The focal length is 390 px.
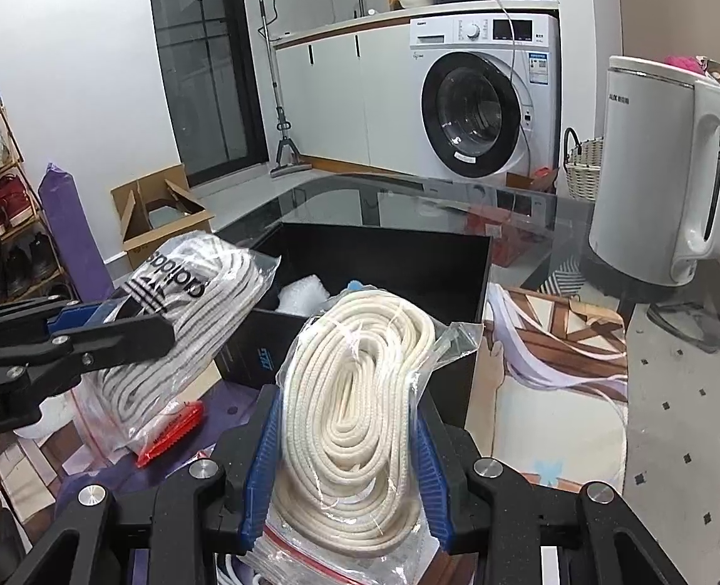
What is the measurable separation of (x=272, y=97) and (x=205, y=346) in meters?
2.50

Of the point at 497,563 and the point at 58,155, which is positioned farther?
the point at 58,155

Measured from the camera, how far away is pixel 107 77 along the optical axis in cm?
108.9

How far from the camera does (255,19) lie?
1.93 metres

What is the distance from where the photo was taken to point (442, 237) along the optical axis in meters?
0.27

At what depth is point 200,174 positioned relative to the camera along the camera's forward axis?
86.34 inches

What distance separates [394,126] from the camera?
5.682ft

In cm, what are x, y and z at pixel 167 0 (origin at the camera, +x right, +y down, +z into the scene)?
(-109.8, -172.4, 154.8)

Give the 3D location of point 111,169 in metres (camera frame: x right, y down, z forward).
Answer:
(-0.996, -0.506, 1.256)

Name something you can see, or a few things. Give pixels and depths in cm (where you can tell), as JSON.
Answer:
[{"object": "box", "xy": [389, 257], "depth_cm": 29.1}, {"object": "glass table", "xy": [702, 420]}, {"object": "white kettle", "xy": [671, 182]}]

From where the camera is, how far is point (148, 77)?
120.5cm

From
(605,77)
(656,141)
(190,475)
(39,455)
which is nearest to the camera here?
(190,475)

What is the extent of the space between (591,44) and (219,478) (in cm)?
138.7

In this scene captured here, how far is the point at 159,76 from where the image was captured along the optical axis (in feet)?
4.04

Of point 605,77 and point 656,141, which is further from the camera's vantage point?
point 605,77

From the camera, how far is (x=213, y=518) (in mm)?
63

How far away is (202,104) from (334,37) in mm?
902

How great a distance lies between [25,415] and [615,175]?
479 millimetres
